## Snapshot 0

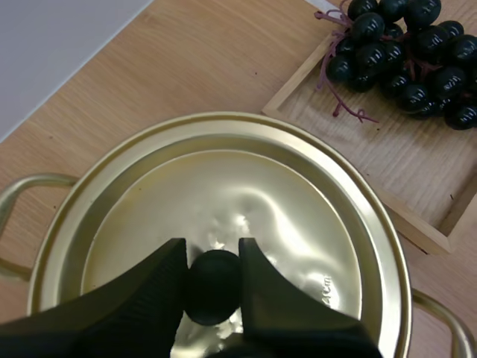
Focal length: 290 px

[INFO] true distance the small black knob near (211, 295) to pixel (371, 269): 3.1 inches
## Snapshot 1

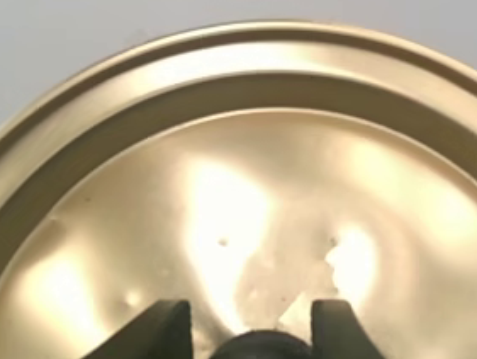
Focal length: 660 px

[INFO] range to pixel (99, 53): 9.5 inches
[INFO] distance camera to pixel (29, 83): 9.5 inches
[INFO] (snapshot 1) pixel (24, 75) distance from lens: 9.6 inches
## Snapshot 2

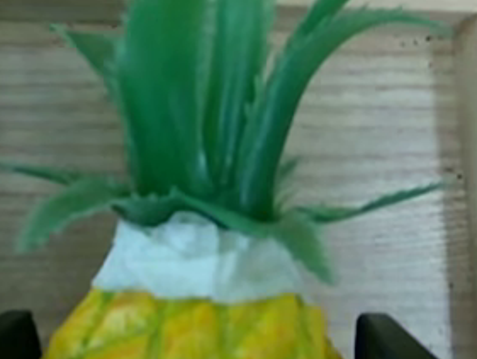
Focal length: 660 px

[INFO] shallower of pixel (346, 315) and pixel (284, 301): Pixel (284, 301)
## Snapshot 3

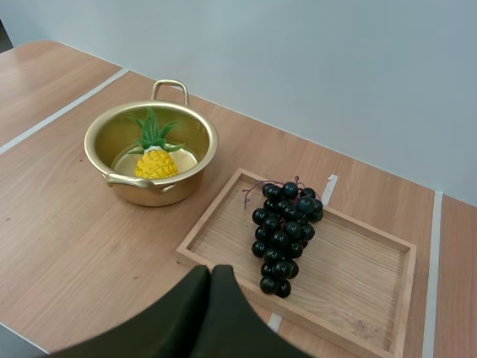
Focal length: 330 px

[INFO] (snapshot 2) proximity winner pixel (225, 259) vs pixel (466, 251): Pixel (225, 259)
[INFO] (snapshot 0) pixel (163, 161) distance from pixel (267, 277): 3.5 inches
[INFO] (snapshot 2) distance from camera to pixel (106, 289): 4.1 inches
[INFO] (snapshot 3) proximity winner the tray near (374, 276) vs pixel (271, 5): The tray near (374, 276)
